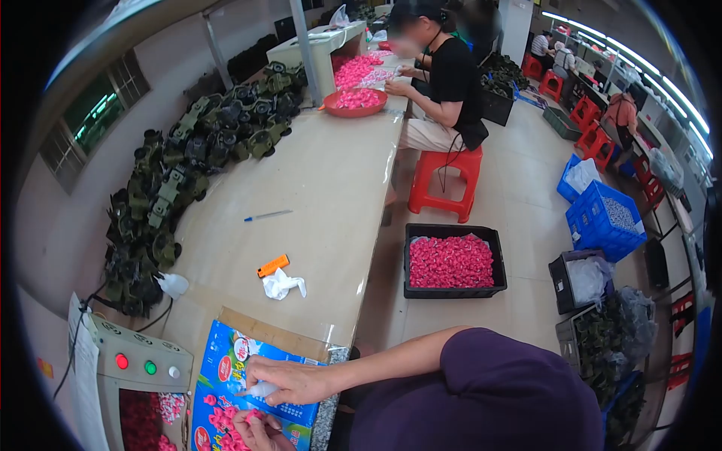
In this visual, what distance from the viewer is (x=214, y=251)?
516mm

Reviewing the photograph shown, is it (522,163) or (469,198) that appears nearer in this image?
(469,198)

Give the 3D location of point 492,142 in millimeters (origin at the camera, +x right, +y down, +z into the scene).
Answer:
(1328, -1013, 2087)

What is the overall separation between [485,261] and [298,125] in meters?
1.137

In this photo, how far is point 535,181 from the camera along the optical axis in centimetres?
166.1

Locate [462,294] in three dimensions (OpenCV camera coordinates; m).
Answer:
(0.469, 0.291, 1.071)

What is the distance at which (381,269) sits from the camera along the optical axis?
4.058 ft

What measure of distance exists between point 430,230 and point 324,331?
0.994 metres

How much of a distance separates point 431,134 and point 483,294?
0.839 m

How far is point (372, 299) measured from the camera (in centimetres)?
117.4

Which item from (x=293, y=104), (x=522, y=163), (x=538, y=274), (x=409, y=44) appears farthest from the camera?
(x=522, y=163)

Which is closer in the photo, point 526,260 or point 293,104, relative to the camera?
point 293,104

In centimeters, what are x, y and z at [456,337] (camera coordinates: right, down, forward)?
(13.8, 16.0, 32.4)

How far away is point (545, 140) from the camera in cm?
218.4

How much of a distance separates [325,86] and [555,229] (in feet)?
5.898

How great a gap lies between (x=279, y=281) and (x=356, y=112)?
655 millimetres

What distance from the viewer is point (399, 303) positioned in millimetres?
1170

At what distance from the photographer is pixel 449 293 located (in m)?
1.078

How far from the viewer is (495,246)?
3.835 ft

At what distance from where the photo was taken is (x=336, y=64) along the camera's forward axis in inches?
39.63

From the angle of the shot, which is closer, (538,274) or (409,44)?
(409,44)

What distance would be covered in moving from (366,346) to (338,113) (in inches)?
40.33

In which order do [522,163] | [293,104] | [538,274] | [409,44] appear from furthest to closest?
[522,163] → [538,274] → [409,44] → [293,104]
